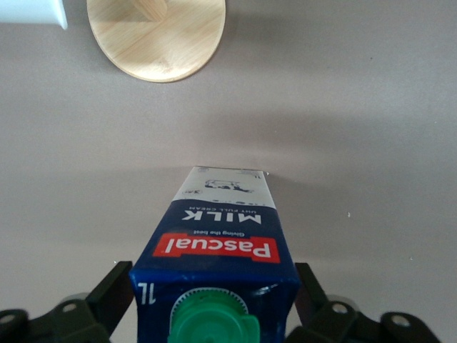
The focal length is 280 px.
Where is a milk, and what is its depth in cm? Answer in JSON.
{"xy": [225, 229], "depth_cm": 15.0}
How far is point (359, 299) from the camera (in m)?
0.334
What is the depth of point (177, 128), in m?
0.285
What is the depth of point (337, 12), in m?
0.255
